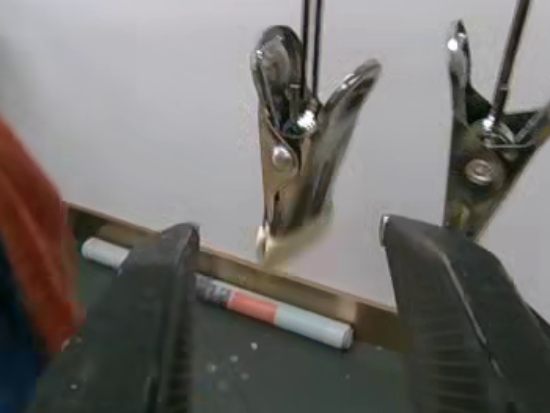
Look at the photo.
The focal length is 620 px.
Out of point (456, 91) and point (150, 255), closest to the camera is point (150, 255).
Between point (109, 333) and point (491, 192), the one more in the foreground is point (109, 333).
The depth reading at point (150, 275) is 0.08 m.
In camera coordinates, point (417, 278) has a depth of 0.09 m.
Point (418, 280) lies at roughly 0.09 m from the camera.
